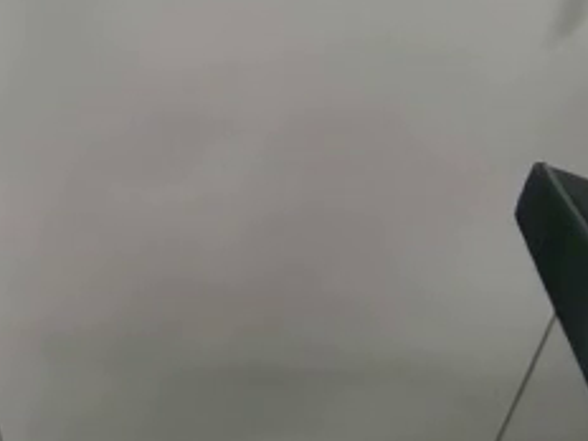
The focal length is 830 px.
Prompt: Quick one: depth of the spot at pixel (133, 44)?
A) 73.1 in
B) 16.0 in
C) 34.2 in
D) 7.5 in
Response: B

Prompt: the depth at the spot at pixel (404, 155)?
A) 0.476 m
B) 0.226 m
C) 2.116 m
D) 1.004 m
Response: A

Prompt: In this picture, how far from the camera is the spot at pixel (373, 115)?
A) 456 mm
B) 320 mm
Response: A

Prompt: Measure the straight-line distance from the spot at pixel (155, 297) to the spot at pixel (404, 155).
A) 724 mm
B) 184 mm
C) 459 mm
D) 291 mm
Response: B

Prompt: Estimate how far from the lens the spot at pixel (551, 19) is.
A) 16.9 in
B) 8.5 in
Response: A

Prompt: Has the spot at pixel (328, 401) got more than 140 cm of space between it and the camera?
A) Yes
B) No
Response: B

